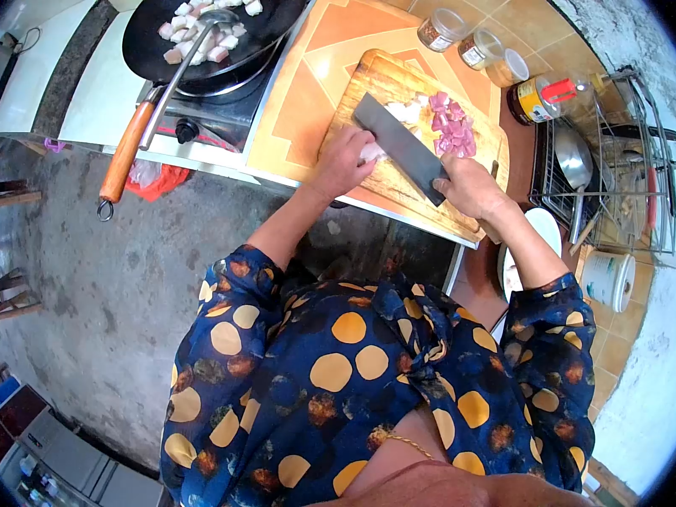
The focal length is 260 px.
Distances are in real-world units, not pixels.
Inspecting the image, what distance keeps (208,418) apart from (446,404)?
180 mm

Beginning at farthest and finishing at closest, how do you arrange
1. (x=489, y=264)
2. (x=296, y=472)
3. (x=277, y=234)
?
(x=489, y=264) > (x=277, y=234) > (x=296, y=472)

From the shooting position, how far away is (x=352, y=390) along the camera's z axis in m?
0.179

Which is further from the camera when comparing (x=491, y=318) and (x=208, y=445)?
(x=491, y=318)

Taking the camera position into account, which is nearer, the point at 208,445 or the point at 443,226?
the point at 208,445

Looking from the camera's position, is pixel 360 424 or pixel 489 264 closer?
pixel 360 424

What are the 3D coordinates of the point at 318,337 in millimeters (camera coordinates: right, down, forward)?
(-16, 70, 210)

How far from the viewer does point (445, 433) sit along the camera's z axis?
14.3cm

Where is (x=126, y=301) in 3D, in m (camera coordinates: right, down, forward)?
(-1.099, 0.261, 1.010)

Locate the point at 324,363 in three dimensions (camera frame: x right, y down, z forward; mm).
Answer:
(-10, 84, 187)

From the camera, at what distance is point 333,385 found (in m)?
0.169

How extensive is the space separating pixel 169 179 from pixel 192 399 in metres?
0.935

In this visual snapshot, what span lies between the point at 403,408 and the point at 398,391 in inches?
0.61

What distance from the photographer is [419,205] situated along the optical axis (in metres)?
0.445

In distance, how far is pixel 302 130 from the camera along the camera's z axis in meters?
0.406

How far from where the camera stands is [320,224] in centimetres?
116.9

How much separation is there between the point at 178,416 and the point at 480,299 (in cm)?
62.2

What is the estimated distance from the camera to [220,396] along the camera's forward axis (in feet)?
0.551

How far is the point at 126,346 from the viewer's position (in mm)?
1040

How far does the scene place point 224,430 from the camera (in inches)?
5.54

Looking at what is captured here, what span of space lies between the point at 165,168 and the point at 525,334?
3.622 feet

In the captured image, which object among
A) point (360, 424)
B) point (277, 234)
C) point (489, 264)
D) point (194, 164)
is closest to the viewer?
point (360, 424)

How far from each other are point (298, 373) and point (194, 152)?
53.5cm
